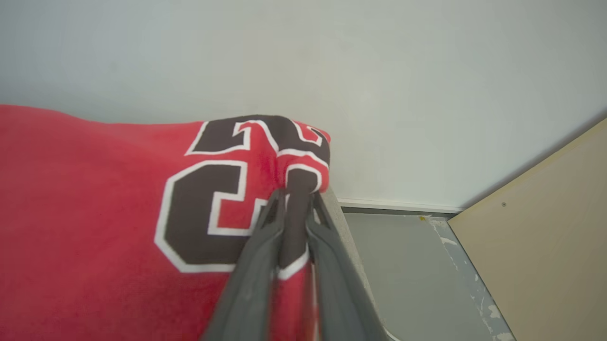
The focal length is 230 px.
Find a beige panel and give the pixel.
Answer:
(545, 237)

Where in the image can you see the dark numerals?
[203,213]

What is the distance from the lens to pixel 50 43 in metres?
0.249
